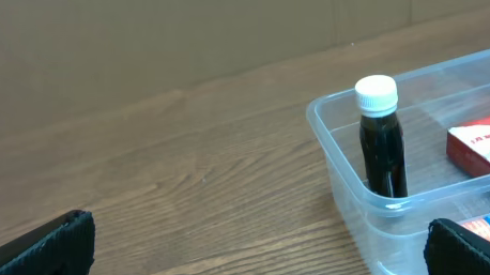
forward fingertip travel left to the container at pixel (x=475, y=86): 210 millimeters
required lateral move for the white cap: Right
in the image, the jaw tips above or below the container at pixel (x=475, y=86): Below
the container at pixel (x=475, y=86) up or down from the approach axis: Down
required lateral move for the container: Right
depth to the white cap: 257 millimeters
